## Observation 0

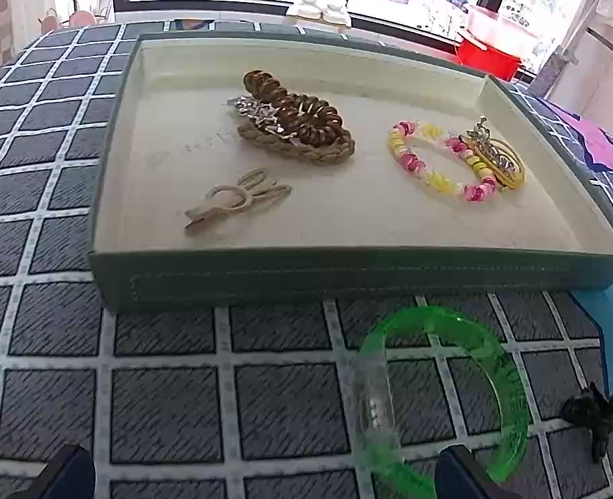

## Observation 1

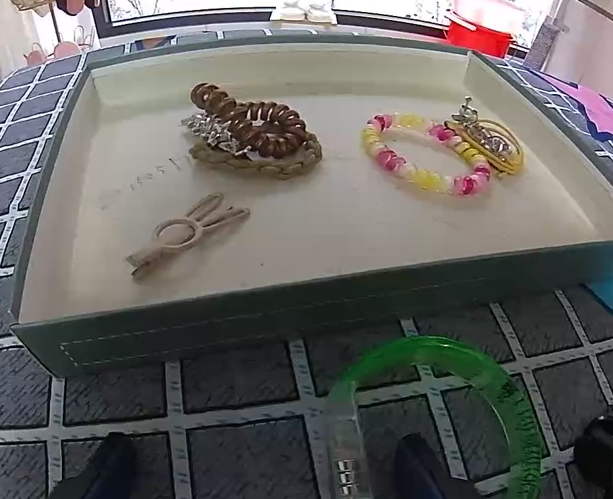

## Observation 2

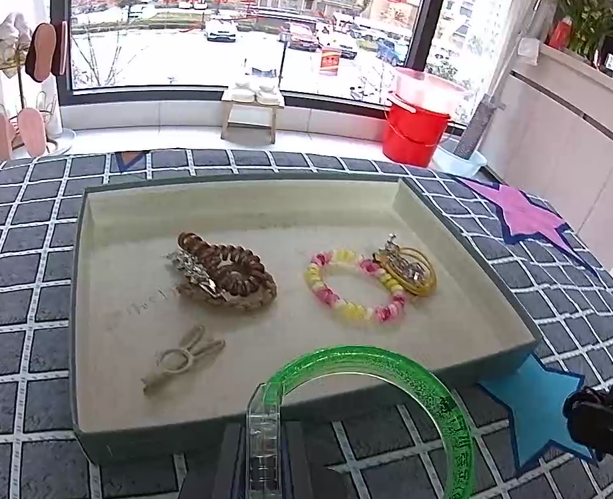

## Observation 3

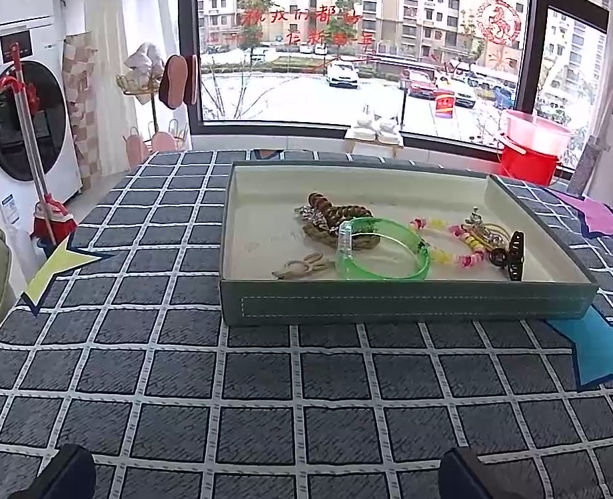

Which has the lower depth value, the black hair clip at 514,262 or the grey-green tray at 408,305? The grey-green tray.
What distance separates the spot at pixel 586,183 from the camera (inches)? Approximately 72.2 inches.
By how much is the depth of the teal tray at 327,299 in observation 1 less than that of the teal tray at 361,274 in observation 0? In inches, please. 1.1 inches.
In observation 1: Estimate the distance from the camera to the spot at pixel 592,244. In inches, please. Approximately 5.6 inches.
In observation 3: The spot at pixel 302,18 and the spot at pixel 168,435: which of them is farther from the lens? The spot at pixel 302,18.
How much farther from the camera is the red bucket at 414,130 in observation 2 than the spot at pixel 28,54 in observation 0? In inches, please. 62.4 inches.
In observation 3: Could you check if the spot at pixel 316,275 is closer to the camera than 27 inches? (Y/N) Y.
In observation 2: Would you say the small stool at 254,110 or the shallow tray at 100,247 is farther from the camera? The small stool.
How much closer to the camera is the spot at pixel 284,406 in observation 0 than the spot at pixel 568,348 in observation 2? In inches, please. 6.9 inches.
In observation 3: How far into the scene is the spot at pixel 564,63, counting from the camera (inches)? Approximately 69.2 inches.
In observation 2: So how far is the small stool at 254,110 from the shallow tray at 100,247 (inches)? Approximately 66.1 inches.
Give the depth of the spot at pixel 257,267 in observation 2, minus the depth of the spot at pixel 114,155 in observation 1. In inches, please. 2.5 inches.
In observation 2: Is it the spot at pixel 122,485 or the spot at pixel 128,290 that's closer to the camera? The spot at pixel 122,485.
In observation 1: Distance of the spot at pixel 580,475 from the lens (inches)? Approximately 4.3 inches.
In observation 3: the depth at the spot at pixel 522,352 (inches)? Approximately 9.6 inches.
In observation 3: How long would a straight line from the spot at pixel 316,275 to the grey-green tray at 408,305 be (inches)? Approximately 2.8 inches.
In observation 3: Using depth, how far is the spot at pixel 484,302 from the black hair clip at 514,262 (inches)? Approximately 3.1 inches.
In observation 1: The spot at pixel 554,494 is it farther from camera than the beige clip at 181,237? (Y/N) N.
